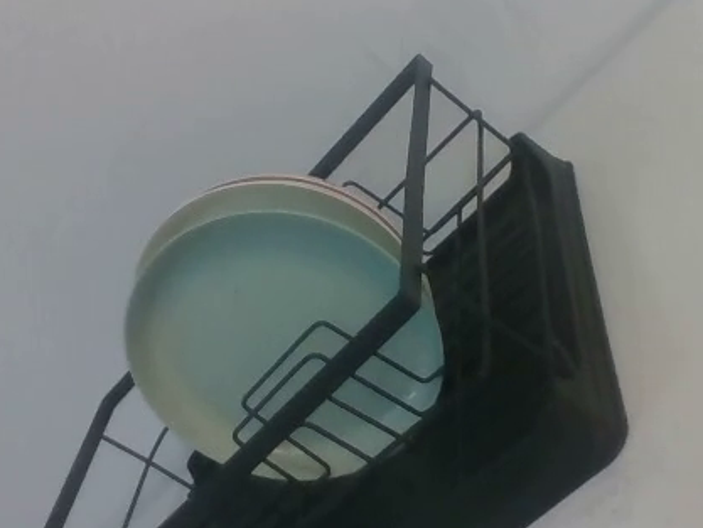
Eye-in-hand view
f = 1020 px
Tell me the distance from the camera to the spot at 680,161. Answer in a sentence.
The distance between the lens and the spot at 680,161 is 0.571 meters.

Tell me the distance from the camera to the spot at 563,258. Answer in a sentence.
The distance between the lens and the spot at 563,258 is 0.561 meters.

Tell me the distance from the camera to the spot at 150,515. Answer in a sentence.
The distance between the lens and the spot at 150,515 is 0.880 meters.

Tell me the distance from the camera to the spot at 526,230. Answer in a sentence.
The distance between the lens and the spot at 526,230 is 0.599 meters.

Tell me the distance from the camera to the spot at 17,404. Answer in a sentence.
The distance between the lens and the spot at 17,404 is 0.877 meters.

Tell me the distance from the camera to the spot at 24,102. Answer in a sentence.
The distance between the lens and the spot at 24,102 is 0.758 meters.

What is the depth value of the spot at 348,473? Answer in a sentence.
The camera is separated from the spot at 348,473 by 0.613 meters.

